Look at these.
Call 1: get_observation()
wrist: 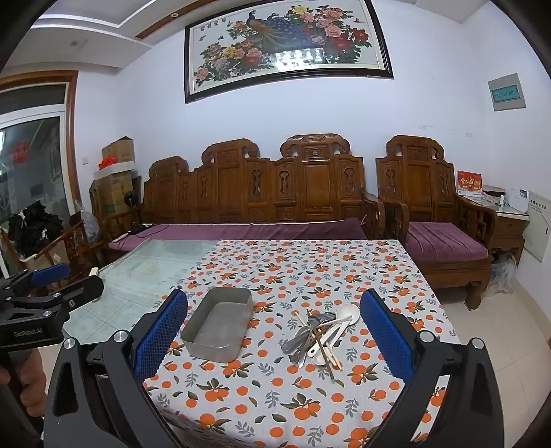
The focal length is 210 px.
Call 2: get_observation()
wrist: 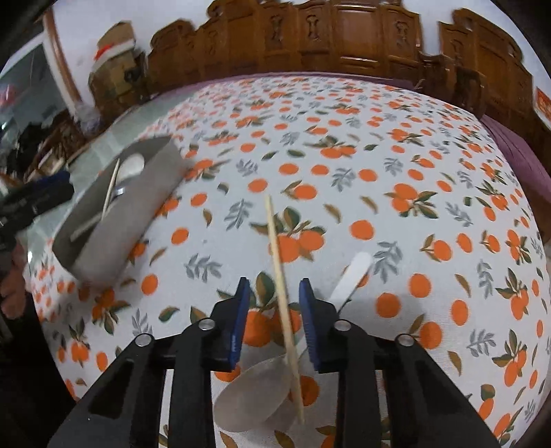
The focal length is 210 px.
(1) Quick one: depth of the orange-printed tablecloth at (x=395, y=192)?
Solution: About 0.19 meters.
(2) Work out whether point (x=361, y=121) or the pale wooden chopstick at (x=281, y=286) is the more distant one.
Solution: Point (x=361, y=121), I'd say.
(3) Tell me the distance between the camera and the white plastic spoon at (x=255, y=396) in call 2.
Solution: It's roughly 0.10 meters from the lens.
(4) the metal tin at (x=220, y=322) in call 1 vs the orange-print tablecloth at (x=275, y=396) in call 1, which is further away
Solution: The metal tin is deeper.
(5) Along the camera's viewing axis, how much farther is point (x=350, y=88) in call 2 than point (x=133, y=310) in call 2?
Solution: By about 0.23 meters.
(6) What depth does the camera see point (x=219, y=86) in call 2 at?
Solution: It's 0.56 meters away.
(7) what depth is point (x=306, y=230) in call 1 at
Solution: Roughly 1.36 meters.
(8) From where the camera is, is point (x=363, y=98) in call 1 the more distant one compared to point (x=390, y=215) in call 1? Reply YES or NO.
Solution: YES
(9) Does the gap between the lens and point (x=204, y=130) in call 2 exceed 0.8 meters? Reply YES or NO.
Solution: NO
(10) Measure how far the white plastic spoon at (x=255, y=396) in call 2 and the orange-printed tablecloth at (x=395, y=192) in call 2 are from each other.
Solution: I'd say 0.21 meters.
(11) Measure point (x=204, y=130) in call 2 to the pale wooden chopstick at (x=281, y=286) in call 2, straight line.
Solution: I get 0.32 meters.
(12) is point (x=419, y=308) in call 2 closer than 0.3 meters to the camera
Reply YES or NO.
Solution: YES
